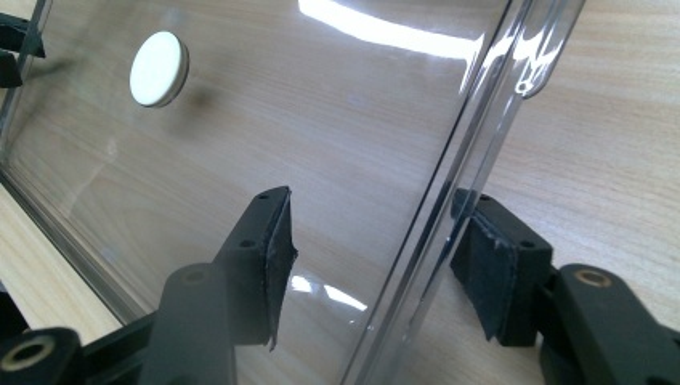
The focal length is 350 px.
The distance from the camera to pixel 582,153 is 10.4cm.
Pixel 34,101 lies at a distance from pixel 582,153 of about 34.7cm.
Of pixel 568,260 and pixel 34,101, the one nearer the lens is pixel 568,260.
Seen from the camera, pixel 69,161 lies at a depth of 20.8cm.
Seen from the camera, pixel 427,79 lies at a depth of 12.7cm.
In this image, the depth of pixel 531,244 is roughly 6.7cm.
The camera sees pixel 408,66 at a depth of 13.4cm.
